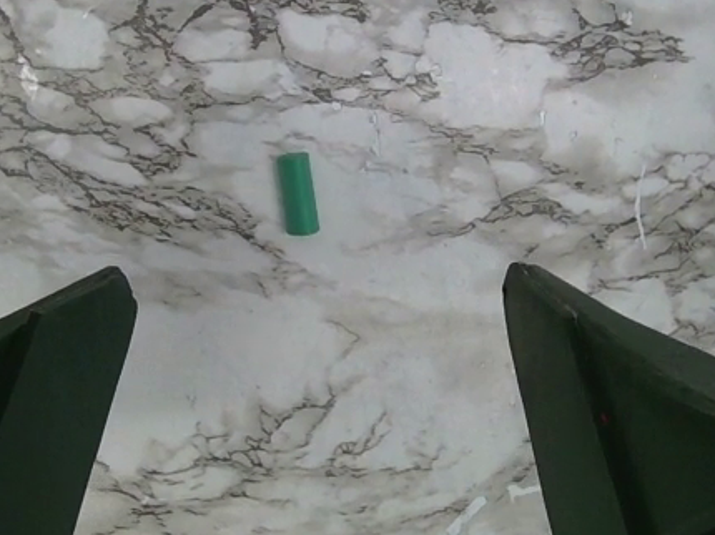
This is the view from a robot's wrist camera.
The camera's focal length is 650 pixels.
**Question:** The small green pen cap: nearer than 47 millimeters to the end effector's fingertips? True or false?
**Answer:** false

